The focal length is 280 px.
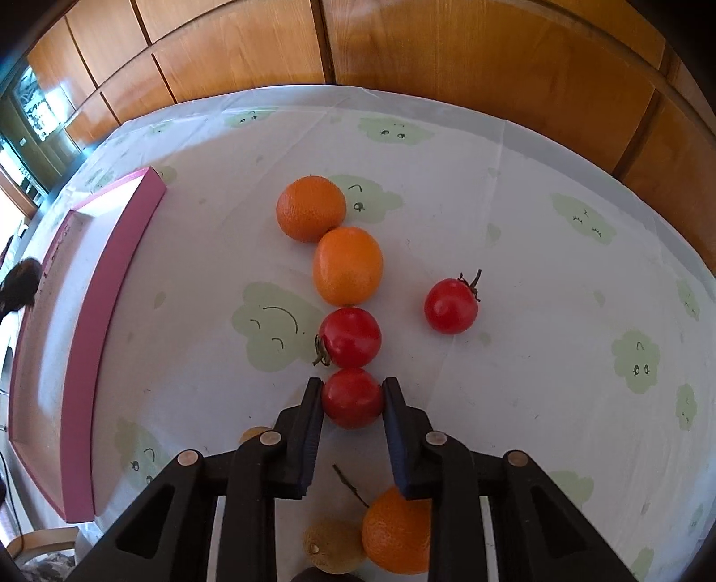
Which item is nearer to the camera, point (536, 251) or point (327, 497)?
point (327, 497)

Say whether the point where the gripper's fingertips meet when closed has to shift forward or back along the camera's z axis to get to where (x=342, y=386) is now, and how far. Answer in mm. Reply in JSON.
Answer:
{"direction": "back", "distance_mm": 22}

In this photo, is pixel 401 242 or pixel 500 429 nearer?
pixel 500 429

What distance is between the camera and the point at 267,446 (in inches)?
2.90

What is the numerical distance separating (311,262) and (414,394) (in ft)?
0.30

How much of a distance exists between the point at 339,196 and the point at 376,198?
39mm

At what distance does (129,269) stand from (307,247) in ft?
0.51

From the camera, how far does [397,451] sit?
81 mm

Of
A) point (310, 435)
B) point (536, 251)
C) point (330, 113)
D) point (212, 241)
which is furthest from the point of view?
point (330, 113)

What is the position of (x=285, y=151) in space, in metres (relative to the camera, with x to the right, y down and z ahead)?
(-0.057, -0.138, 0.201)

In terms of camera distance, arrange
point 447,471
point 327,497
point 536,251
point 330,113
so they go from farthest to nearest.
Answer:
point 330,113, point 536,251, point 327,497, point 447,471

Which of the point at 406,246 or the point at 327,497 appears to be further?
the point at 406,246

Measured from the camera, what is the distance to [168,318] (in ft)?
0.49

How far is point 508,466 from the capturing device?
0.206 ft

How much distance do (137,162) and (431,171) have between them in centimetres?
37.0

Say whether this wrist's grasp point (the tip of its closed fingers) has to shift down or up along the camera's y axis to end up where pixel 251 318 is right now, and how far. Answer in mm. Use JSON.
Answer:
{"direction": "up", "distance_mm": 33}

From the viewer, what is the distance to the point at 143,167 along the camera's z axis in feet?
0.77

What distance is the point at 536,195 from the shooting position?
16.5cm

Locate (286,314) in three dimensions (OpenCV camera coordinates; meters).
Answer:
(-0.035, 0.001, 0.144)

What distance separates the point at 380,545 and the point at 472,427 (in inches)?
2.74

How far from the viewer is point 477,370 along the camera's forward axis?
12.5cm

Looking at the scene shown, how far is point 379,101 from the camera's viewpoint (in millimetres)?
227

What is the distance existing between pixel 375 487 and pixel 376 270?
0.332 ft

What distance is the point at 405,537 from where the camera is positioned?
7.2cm

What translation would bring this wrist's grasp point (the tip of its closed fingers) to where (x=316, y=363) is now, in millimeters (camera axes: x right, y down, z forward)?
(-19, -12, 3)

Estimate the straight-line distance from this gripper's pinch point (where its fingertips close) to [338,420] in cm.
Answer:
2.5

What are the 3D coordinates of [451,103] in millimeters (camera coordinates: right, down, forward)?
(116, -244, 236)
